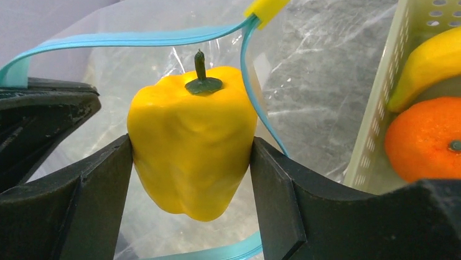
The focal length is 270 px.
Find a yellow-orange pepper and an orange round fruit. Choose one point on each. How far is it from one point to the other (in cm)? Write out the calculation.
Yellow-orange pepper: pixel (191, 119), depth: about 12.2 cm
Orange round fruit: pixel (422, 144), depth: about 18.4 cm
Gap in the image plane: about 15.8 cm
Depth gap = 18.4 - 12.2 = 6.2 cm
Total distance = sqrt(gap in the image plane^2 + depth gap^2) = sqrt(15.8^2 + 6.2^2) = 17.0 cm
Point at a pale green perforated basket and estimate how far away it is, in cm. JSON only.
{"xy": [428, 13], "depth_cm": 21.9}
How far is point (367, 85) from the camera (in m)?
0.27
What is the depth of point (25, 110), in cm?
11.7
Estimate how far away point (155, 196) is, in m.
0.15
